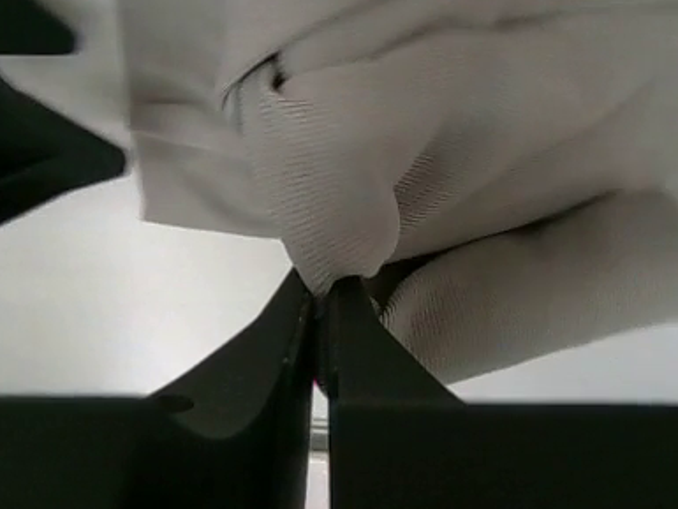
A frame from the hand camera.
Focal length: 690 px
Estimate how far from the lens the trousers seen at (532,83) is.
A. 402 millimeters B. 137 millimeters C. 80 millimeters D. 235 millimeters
D
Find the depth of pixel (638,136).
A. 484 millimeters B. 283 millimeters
B
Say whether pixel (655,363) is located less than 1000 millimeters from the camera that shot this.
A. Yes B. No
A
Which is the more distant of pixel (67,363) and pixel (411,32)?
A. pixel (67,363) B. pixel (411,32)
A
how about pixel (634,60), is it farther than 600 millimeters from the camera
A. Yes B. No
B
